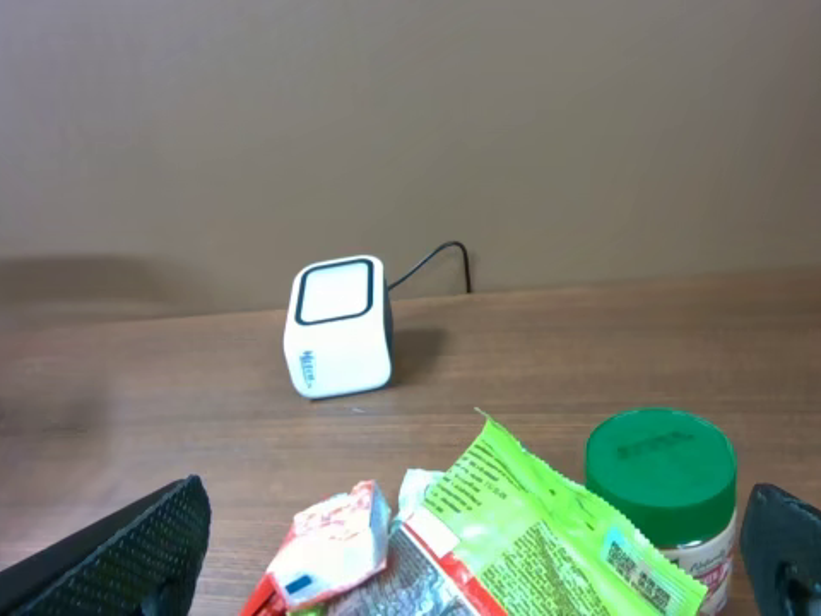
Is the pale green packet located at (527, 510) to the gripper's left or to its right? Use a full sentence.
In the photo, the pale green packet located at (527, 510) is found to the right of the gripper.
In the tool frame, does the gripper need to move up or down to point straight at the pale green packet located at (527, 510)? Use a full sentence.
For pointing at the pale green packet located at (527, 510), the required vertical shift in the tool frame is down.
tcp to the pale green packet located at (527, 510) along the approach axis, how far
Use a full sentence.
Along the tool axis, the pale green packet located at (527, 510) sits beyond the tool tip by 0.115m.
